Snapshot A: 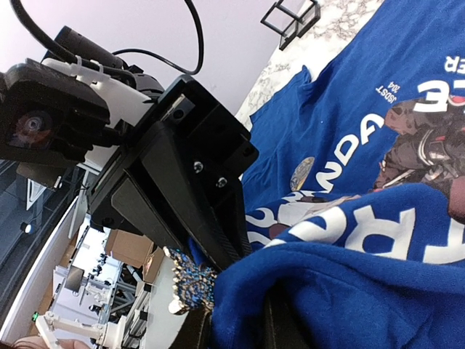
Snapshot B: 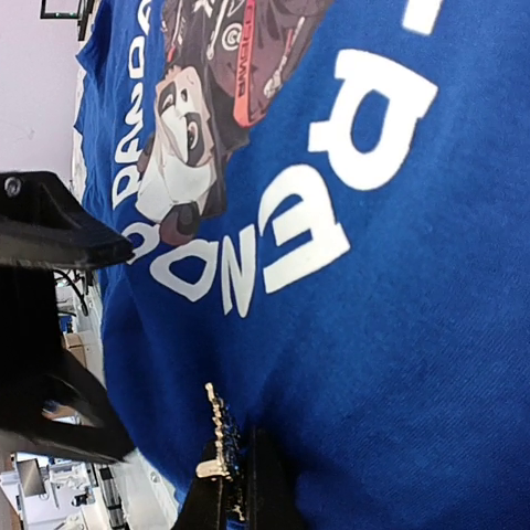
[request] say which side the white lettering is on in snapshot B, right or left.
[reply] Right.
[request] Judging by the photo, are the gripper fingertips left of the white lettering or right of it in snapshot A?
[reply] Left.
